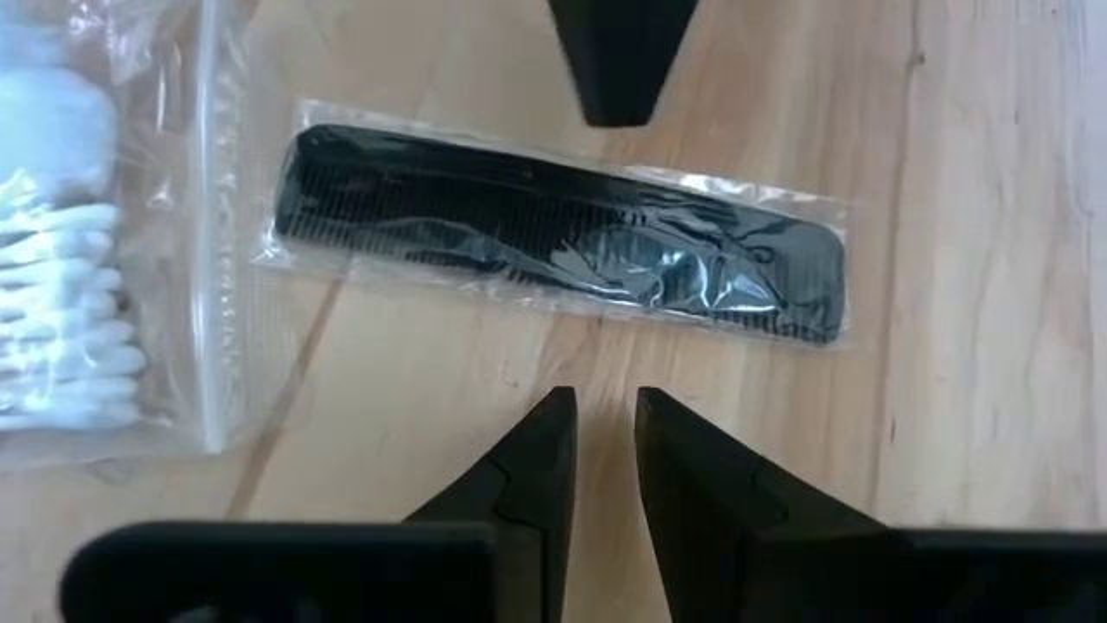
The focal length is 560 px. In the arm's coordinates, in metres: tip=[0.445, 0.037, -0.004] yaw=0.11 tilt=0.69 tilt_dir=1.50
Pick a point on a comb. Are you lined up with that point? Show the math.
Comb: at (563, 237)
Spot straight below the gripper: (602, 413)
Offset right in the image ≈ -0.008 m
Offset up in the image ≈ 0.038 m
Image right, in the arm's axes = (cos(yaw), sin(yaw)) = (cos(0.11), sin(0.11)) = (0.994, 0.110)
Image up, in the arm's axes = (-sin(yaw), cos(yaw)) = (-0.110, 0.994)
Move = offset right × image right + offset up × image up = -0.008 × (0.994, 0.110) + 0.038 × (-0.110, 0.994) = (-0.012, 0.037) m
New position = tip + move = (0.445, 0.037) + (-0.012, 0.037) = (0.433, 0.074) m
Length of the move = √((-0.012)² + 0.037²) = 0.039 m
Lined up (within 0.02 m)? 0.039 ≥ 0.02, so no
